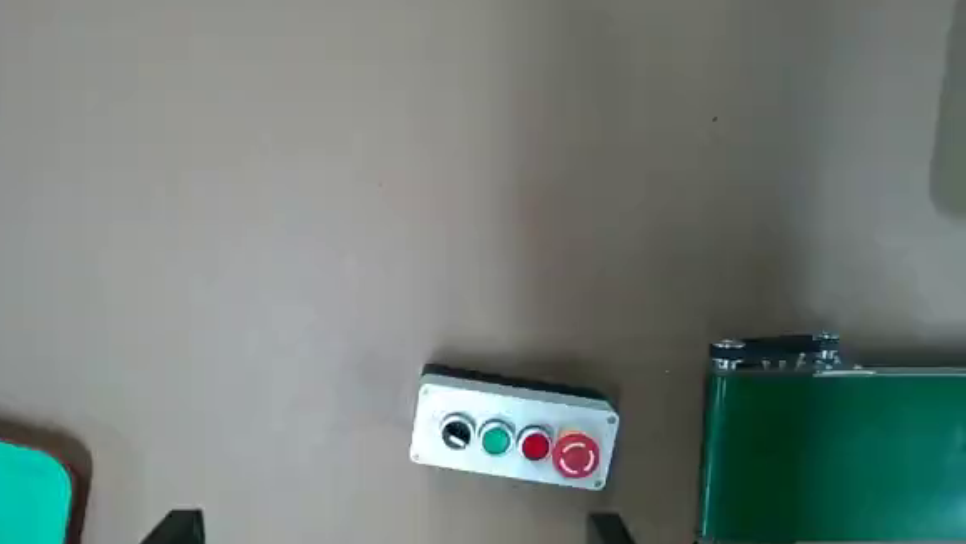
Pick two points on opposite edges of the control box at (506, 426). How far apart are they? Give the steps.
Physical size ≈ 16.7 cm
Endpoints: (416, 412), (612, 444)
Apparent size = √((612 − 416)² + (444 − 412)²) = 199 px
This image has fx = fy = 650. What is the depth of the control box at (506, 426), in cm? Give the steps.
Distance from the camera = focal length × physical size ÷ apparent size = 650 × 16.7 ÷ 199 = 54.5 cm
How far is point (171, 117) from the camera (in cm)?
56.7
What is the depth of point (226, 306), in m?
0.597
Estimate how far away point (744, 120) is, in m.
0.566
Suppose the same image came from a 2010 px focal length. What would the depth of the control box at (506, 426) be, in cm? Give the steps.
Distance from the camera = focal length × physical size ÷ apparent size = 2010 × 16.7 ÷ 199 = 168.7 cm
